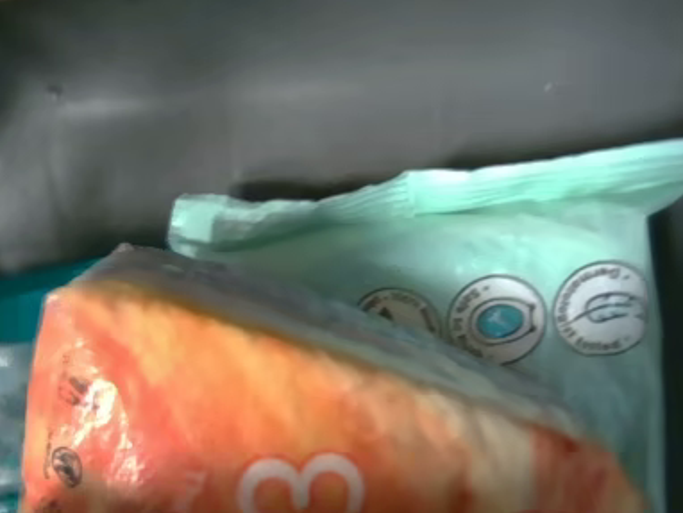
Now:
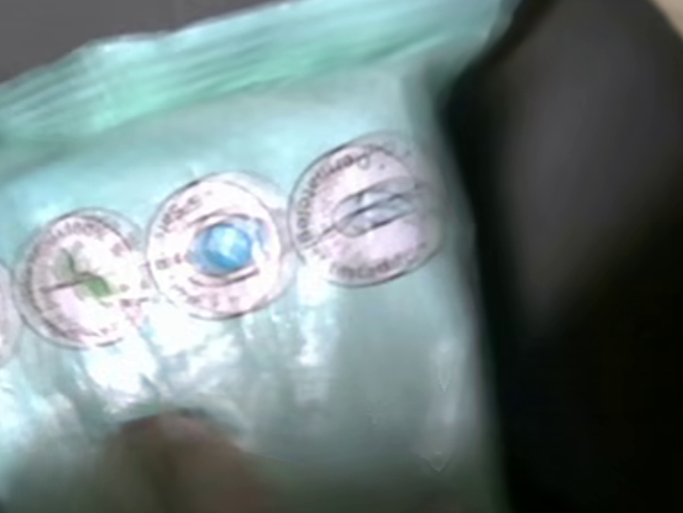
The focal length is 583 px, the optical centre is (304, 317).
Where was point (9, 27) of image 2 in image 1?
[301, 137]
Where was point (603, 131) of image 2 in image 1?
out of view
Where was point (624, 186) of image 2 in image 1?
out of view
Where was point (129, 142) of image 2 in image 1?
[418, 241]
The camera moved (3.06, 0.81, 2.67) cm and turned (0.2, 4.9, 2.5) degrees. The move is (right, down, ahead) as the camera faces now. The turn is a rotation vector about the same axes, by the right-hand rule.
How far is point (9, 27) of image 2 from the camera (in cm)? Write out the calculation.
Match in image 1: (301, 137)
Lens distortion: small
With the camera's turn undone = (301, 137) rotated by (-0.2, -4.9, -2.5) degrees = (243, 140)
Disparity in x = 243 − 9 = 234 px
Pixels from centre = 243 − 304 = -61 px
Depth = (focal length × move right − pixels from centre × move ahead) / disparity = (583 × 3.06 − (-61) × 2.67) / 234 = (1783.98 − (-162.87)) / 234 = 1946.85 / 234 = 8.3 cm
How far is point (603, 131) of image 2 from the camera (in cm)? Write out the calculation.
Match in image 1: out of view, so can't triangulate
Depth ≈ 7.8 cm
